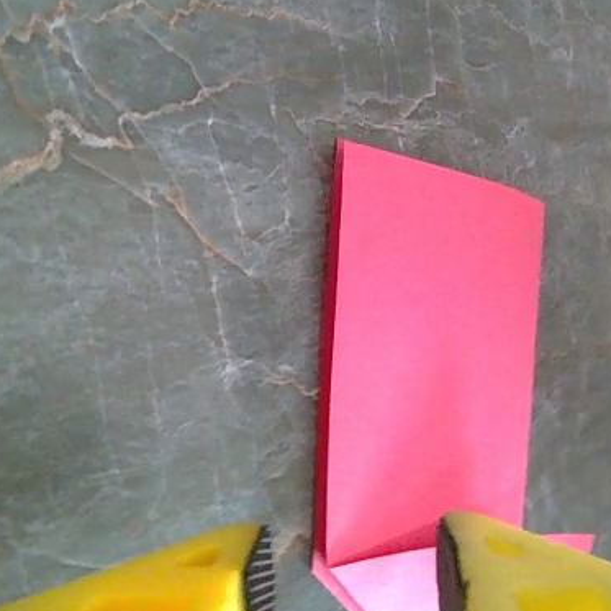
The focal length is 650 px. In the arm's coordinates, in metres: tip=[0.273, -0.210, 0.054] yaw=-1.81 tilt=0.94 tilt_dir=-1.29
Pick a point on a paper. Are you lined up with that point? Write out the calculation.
Paper: pixel (434, 249)
Going straight down, the gripper lands at: (186, 489)
Error right in the image ≈ 0.071 m
Error up in the image ≈ 0.047 m
Image right, in the arm's axes = (cos(yaw), sin(yaw)) = (cos(-1.81), sin(-1.81)) = (-0.237, -0.972)
Image up, in the arm's axes = (-sin(yaw), cos(yaw)) = (0.972, -0.237)
Move = error right * image right + error up * image up = 0.071 * (-0.237, -0.972) + 0.047 * (0.972, -0.237) = (0.029, -0.080) m
Target = tip + move = (0.273, -0.210) + (0.029, -0.080) = (0.302, -0.290) m
Distance to move = sqrt(0.029^2 + (-0.080)^2) = 0.085 m
Lined up (within 0.02 m)? 0.085 >= 0.02, so no
